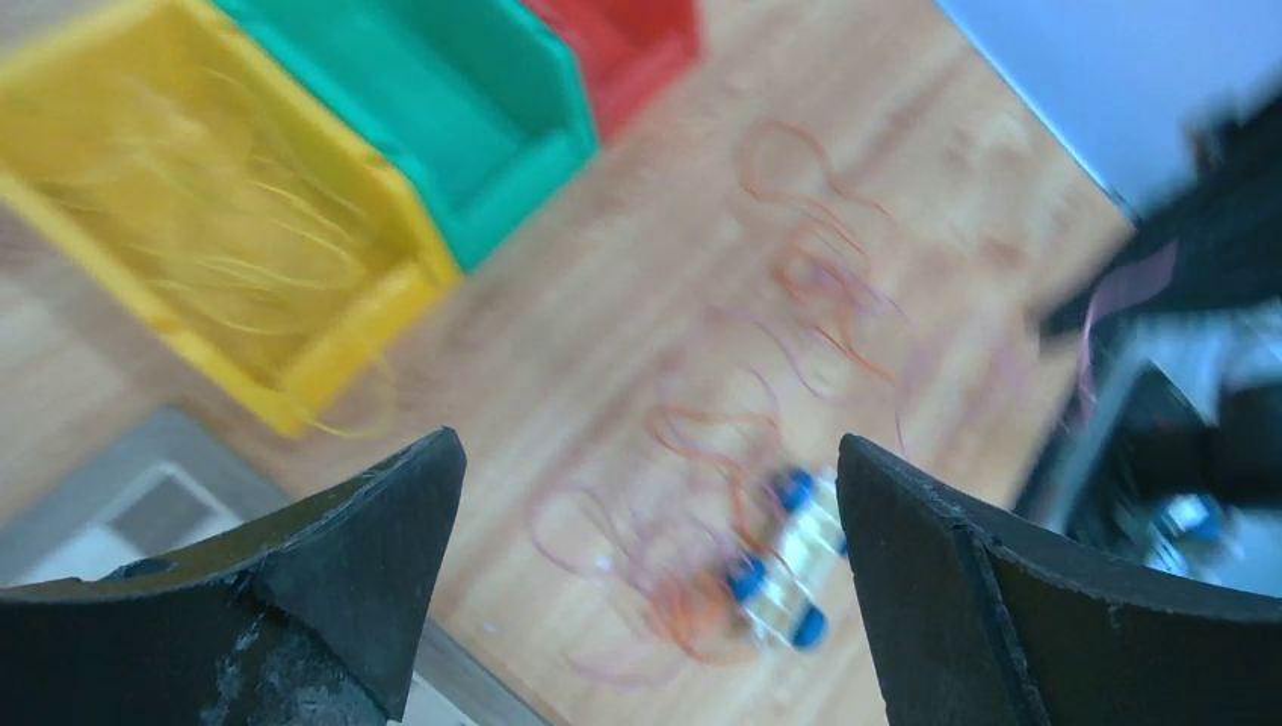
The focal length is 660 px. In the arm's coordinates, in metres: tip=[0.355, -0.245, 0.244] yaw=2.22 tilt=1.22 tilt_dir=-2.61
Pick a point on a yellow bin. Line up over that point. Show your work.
Yellow bin: pixel (185, 170)
Where the gripper would land: (514, 522)
Error right in the image ≈ -0.188 m
Error up in the image ≈ 0.172 m
Image right, in the arm's axes = (cos(yaw), sin(yaw)) = (cos(2.22), sin(2.22)) = (-0.605, 0.797)
Image up, in the arm's axes = (-sin(yaw), cos(yaw)) = (-0.797, -0.605)
Move = error right × image right + error up × image up = -0.188 × (-0.605, 0.797) + 0.172 × (-0.797, -0.605) = (-0.023, -0.254) m
Goal = tip + move = (0.355, -0.245) + (-0.023, -0.254) = (0.332, -0.499) m
Distance to move = √((-0.023)² + (-0.254)²) = 0.255 m
Lined up to begin with (within 0.02 m)? 0.255 ≥ 0.02, so no
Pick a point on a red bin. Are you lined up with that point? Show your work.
Red bin: pixel (634, 41)
Where the gripper would land: (514, 522)
Error right in the image ≈ 0.055 m
Error up in the image ≈ 0.335 m
Image right, in the arm's axes = (cos(yaw), sin(yaw)) = (cos(2.22), sin(2.22)) = (-0.605, 0.797)
Image up, in the arm's axes = (-sin(yaw), cos(yaw)) = (-0.797, -0.605)
Move = error right × image right + error up × image up = 0.055 × (-0.605, 0.797) + 0.335 × (-0.797, -0.605) = (-0.300, -0.159) m
Goal = tip + move = (0.355, -0.245) + (-0.300, -0.159) = (0.055, -0.404) m
Distance to move = √((-0.300)² + (-0.159)²) = 0.340 m
Lined up (within 0.02 m)? 0.340 ≥ 0.02, so no
